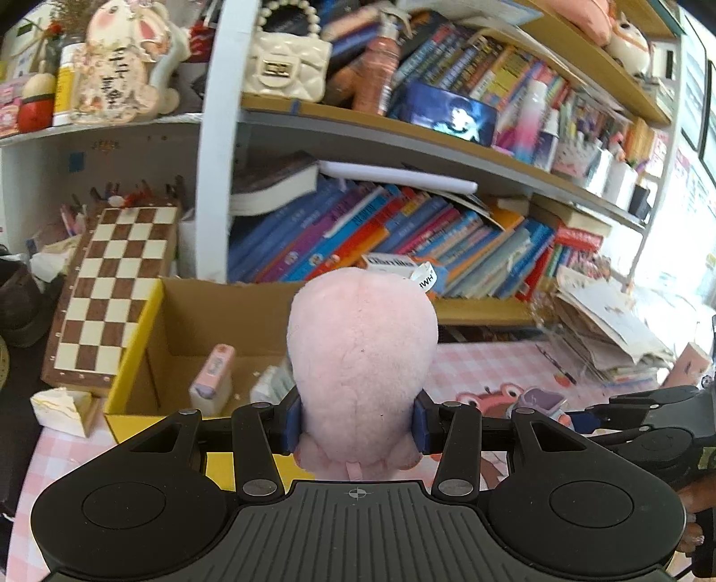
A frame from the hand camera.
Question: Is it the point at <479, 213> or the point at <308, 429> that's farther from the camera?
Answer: point at <479, 213>

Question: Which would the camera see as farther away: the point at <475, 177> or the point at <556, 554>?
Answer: point at <475, 177>

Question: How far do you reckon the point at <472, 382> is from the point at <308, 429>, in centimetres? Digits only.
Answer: 42.3

